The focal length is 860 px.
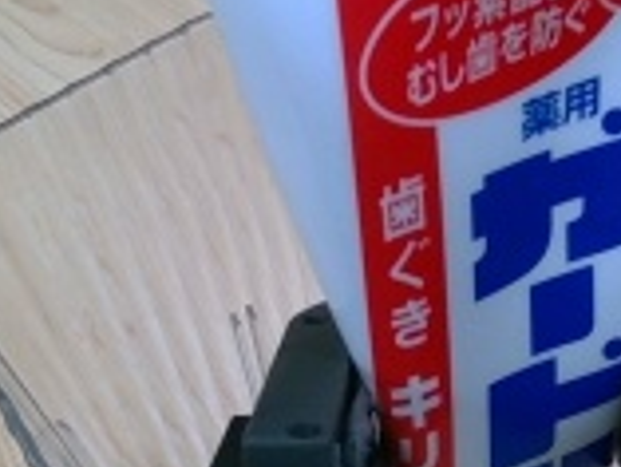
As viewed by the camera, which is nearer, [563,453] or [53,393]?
[563,453]

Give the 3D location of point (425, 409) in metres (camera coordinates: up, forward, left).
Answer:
(-0.016, 0.078, -0.011)

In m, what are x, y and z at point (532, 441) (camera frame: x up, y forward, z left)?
(-0.020, 0.081, -0.022)

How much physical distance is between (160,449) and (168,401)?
0.039 feet

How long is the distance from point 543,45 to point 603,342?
0.103 ft

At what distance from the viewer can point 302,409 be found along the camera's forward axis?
0.248 feet

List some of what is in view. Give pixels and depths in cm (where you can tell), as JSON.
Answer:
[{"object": "clear plastic box", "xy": [85, 223]}, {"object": "white toothpaste tube", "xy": [524, 124], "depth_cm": 6.3}]

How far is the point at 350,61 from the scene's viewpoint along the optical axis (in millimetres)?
59

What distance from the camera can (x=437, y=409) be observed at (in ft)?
0.255

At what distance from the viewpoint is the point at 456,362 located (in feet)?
0.246

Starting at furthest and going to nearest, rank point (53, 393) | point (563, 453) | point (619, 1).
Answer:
point (53, 393)
point (563, 453)
point (619, 1)

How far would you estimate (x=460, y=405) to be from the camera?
0.078 m

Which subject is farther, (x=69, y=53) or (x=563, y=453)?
(x=69, y=53)

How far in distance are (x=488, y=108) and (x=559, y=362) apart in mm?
28

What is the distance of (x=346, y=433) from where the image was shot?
7.5 centimetres

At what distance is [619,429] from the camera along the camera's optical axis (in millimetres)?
85

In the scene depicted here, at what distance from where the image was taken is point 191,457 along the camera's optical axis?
0.203m

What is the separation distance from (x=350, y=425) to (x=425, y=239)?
0.020 meters
